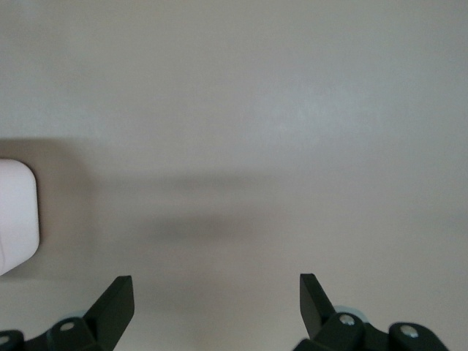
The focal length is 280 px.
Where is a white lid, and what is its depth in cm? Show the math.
Pixel: (18, 193)
Endpoints: (19, 161), (19, 264)
Size in the image = 264 − 161 = 103 px
Real size ≈ 18.2 cm
Depth = focal length × real size / size in the image = 280 × 18.2 / 103 = 49.5 cm
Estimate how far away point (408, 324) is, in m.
0.102
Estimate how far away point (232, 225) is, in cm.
50.7
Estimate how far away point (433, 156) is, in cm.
45.8
